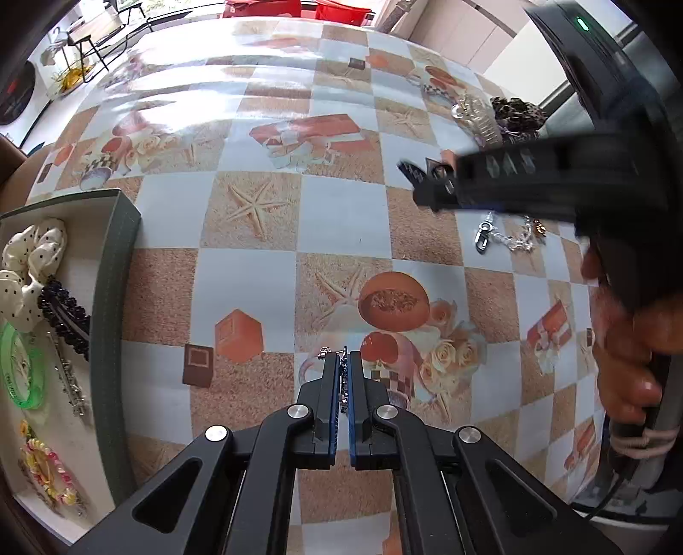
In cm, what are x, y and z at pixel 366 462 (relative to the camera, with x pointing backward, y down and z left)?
(-6.1, 4.7, -0.6)

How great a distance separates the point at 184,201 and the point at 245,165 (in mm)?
53

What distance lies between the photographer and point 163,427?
12.1cm

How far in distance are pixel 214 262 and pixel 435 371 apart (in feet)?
0.547

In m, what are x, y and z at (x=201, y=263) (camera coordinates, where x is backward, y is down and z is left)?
(-0.151, -0.018, 0.092)

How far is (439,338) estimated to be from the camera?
180 mm

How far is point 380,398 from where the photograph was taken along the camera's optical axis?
84mm

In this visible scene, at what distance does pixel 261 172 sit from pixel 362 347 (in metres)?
0.144

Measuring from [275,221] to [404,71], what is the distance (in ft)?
0.920

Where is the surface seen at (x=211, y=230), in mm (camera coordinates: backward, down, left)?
(-156, -41, 89)

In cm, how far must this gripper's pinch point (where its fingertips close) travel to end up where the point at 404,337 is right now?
5.9

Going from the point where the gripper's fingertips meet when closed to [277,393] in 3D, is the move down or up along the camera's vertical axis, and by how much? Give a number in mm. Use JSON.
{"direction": "down", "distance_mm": 26}

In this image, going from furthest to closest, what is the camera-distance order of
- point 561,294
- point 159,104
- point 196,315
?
point 561,294 > point 159,104 > point 196,315

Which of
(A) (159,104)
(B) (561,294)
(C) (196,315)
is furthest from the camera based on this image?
(B) (561,294)

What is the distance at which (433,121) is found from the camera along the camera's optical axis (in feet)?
0.778

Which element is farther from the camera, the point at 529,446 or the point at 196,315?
the point at 529,446

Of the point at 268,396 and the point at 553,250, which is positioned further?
the point at 553,250

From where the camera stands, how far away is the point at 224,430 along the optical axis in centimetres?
6.1

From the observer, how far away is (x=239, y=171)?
0.170m

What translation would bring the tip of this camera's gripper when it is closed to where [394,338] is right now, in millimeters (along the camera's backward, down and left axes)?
(-41, -3, -33)

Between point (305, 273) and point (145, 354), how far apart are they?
0.393ft

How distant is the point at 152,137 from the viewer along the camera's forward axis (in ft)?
0.515

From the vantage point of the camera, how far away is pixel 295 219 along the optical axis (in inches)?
6.78

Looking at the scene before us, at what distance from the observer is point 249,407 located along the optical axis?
0.458 feet

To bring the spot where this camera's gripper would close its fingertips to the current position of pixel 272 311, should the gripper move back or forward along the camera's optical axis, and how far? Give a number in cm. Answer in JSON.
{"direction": "forward", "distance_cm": 2.6}

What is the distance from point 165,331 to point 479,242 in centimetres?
25.2
